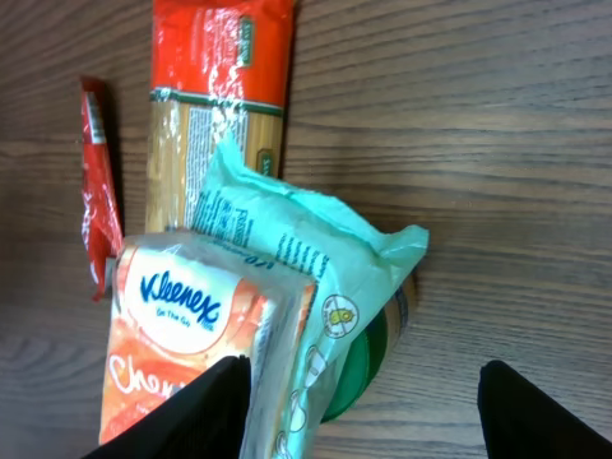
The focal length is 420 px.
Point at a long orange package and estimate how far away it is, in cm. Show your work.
Position in the image: (221, 52)
Opposite edges: (152, 113), (282, 118)
Apparent size = sqrt((282 - 152)^2 + (118 - 113)^2) = 130 px
Real size ≈ 7.1 cm
Depth = focal length * real size / apparent size = 420 * 7.1 / 130 = 22.9 cm
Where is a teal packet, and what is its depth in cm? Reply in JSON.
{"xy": [277, 218], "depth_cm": 12.8}
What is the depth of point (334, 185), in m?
0.24
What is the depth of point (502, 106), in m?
0.20
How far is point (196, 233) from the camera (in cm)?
13.3
